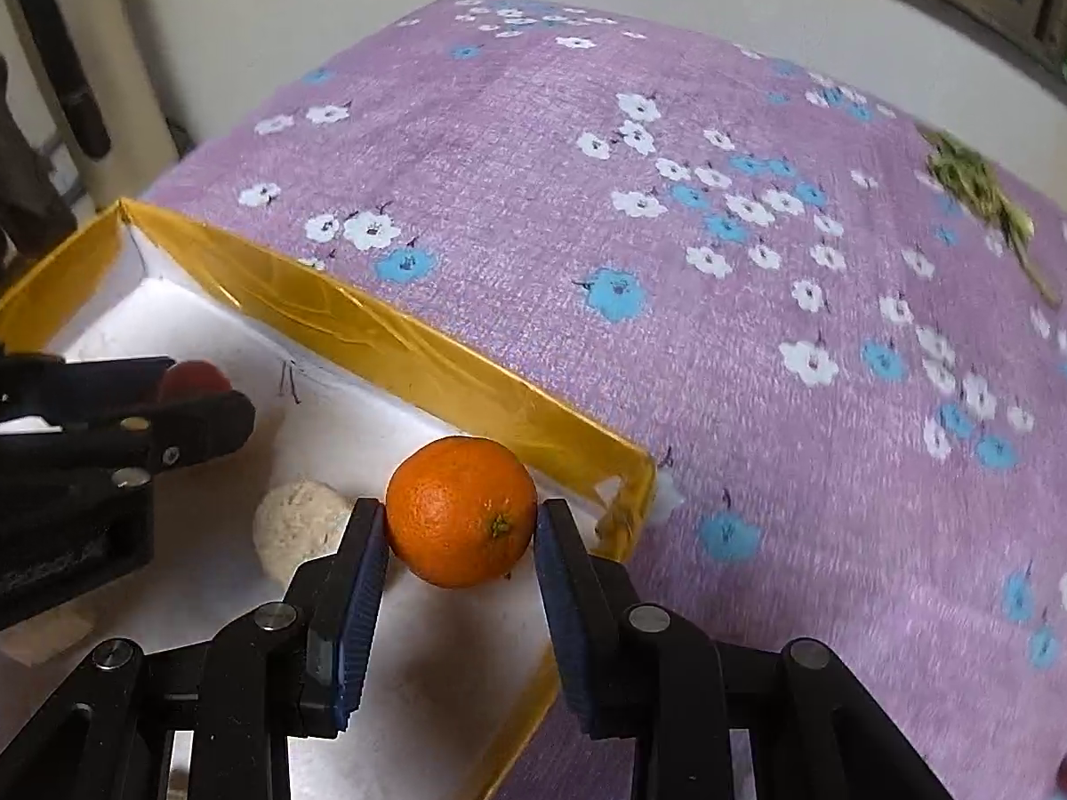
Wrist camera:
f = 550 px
- would the orange seen at (460, 504) be more than 8 cm across
- no
- How far does the camera sit from the orange seen at (460, 504)?
- about 10.8 cm
